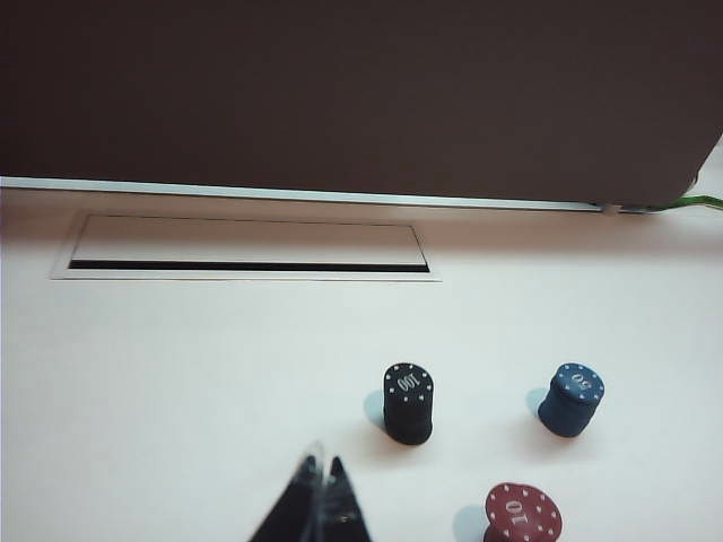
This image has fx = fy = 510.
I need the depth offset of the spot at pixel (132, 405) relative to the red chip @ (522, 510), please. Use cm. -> 7.7 cm
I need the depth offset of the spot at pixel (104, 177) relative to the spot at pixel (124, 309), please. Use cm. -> 11.7 cm
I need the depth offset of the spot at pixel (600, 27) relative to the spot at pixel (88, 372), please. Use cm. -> 13.5 cm
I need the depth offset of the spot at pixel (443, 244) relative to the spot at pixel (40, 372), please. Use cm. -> 22.6 cm
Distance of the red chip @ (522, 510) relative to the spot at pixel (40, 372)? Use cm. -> 37.9 cm
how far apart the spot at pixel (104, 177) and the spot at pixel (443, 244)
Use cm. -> 40.8 cm
